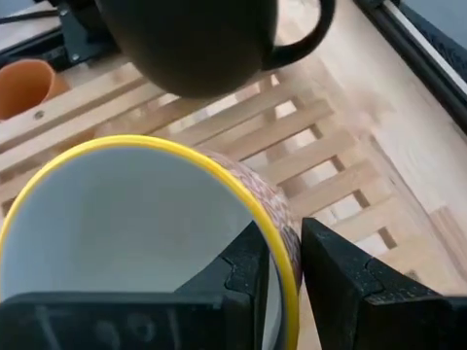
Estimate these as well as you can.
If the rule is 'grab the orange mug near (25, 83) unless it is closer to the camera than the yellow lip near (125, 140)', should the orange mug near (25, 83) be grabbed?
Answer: yes
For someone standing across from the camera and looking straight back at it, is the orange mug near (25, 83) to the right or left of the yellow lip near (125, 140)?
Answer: right
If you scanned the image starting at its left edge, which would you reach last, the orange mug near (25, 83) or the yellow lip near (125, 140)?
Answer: the yellow lip
